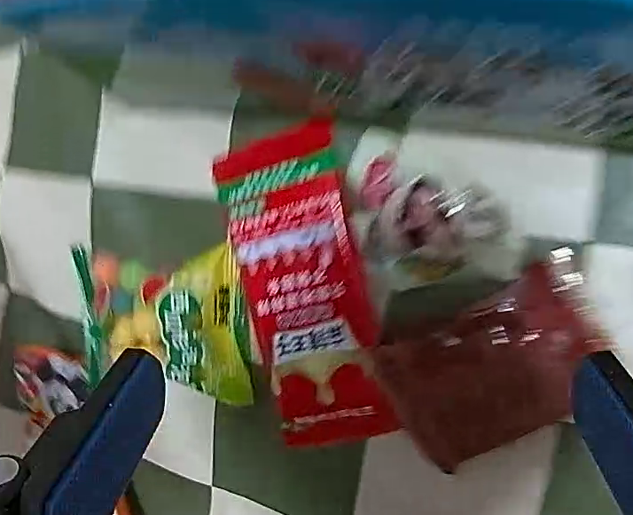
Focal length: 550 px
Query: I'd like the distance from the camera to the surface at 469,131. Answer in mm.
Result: ~205 millimeters
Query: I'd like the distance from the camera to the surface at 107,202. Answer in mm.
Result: ~257 millimeters
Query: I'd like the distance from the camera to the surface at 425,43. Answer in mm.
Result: ~131 millimeters
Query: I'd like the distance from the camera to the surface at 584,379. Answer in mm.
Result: ~101 millimeters
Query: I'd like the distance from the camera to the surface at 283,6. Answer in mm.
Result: ~121 millimeters
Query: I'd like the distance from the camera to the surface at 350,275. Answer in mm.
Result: ~221 millimeters
